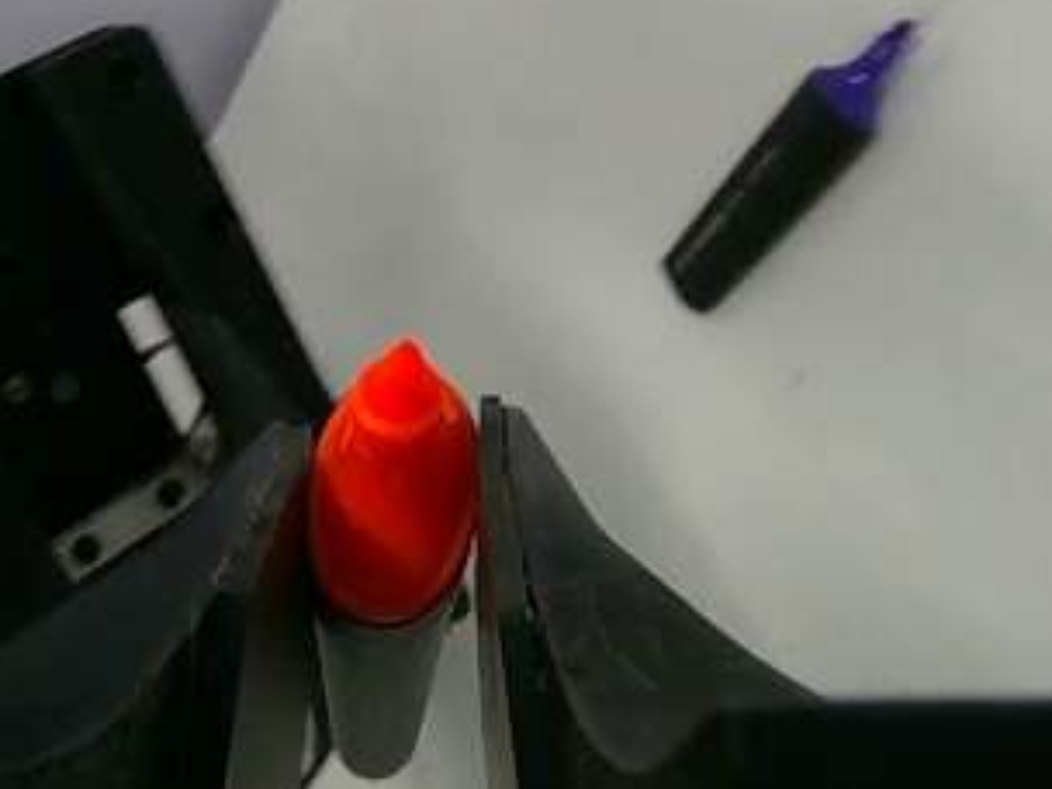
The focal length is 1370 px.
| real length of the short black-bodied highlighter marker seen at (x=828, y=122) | 9.6 centimeters. |
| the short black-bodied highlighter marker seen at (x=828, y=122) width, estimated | 2.2 centimeters. |
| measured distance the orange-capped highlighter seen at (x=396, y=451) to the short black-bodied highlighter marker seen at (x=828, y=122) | 26.1 centimeters. |
